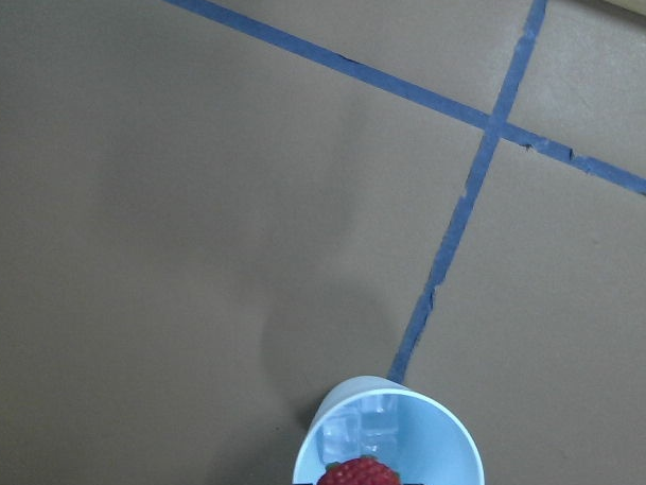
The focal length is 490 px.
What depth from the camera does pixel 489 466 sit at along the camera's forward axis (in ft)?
0.92

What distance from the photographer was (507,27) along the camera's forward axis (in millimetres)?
301

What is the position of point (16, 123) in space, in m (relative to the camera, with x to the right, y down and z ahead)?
(-0.179, -0.070, 0.289)

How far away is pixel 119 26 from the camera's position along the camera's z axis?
29.5cm

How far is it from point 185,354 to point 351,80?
0.617 ft

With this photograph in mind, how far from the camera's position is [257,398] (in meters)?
0.28

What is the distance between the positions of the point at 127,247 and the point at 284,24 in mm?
161

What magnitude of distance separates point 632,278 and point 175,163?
278mm

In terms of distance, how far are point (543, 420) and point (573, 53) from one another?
22.0cm

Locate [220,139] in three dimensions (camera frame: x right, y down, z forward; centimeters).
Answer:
(-6.1, -6.1, 29.1)

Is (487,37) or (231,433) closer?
(231,433)

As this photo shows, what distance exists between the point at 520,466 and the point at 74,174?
1.011 feet

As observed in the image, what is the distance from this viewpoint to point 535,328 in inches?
11.33

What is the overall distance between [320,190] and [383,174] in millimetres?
38

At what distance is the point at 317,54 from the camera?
0.972 feet

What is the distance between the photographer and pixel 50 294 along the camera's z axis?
0.28m

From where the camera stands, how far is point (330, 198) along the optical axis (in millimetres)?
290

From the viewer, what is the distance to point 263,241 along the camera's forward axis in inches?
11.33

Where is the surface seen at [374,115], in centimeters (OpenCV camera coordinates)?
(3.1, -7.6, 29.5)
